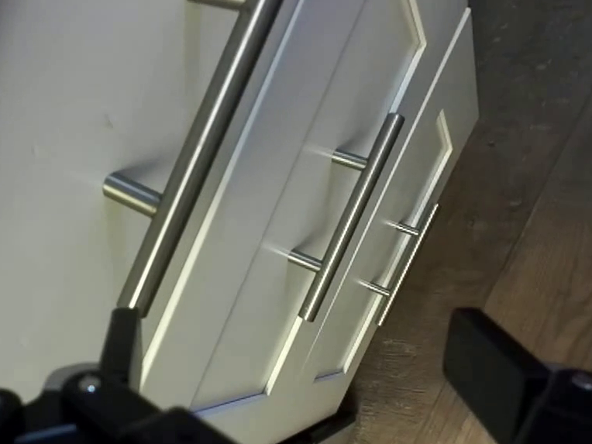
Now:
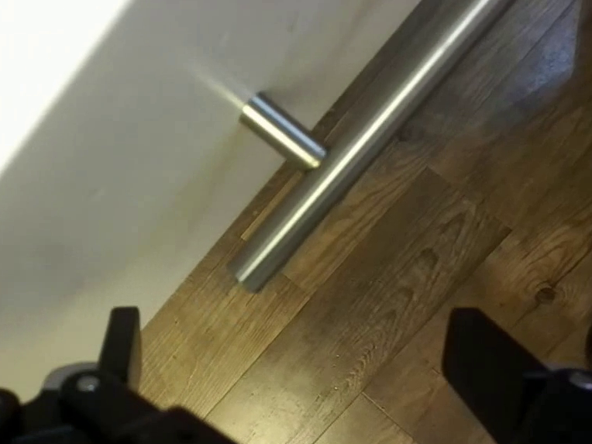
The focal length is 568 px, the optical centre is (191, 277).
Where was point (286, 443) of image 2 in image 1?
out of view
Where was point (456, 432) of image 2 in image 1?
out of view
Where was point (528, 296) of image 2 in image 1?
out of view
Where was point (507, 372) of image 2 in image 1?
on the gripper
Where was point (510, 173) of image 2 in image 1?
out of view
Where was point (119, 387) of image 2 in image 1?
on the gripper
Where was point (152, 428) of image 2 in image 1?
on the gripper
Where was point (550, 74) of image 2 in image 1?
out of view
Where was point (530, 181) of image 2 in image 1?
out of view
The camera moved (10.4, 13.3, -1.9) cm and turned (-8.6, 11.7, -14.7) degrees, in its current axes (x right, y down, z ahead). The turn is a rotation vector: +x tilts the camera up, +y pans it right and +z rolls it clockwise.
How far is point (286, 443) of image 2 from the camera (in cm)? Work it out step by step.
Same point in image 1: out of view, so can't triangulate
Estimated depth ≈ 90.4 cm
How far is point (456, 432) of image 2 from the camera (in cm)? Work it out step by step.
Same point in image 1: out of view, so can't triangulate
Estimated depth ≈ 83.8 cm
